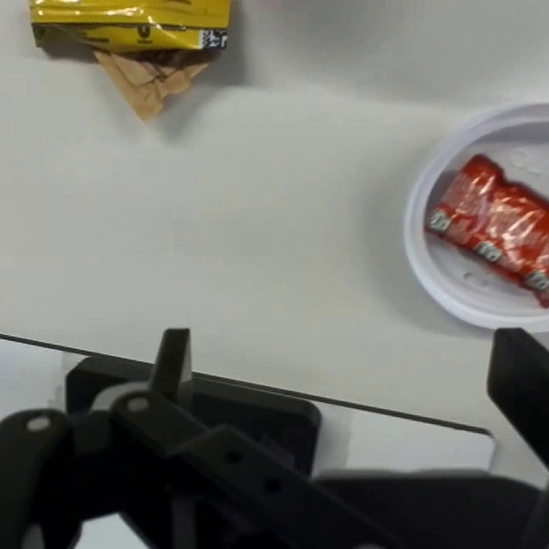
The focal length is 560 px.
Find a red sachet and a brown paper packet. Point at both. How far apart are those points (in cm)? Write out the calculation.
Red sachet: at (537, 242), depth ≈ 21.9 cm
Brown paper packet: at (151, 75), depth ≈ 24.8 cm
Offset in the image plane ≈ 17.3 cm
Depth offset = 24.8 - 21.9 = 2.9 cm
Distance = √(offset in the image plane² + depth offset²) = √(17.3² + 2.9²) = 17.5 cm
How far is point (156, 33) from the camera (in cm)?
23.2
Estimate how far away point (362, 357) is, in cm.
27.2
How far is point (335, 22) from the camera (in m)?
0.231
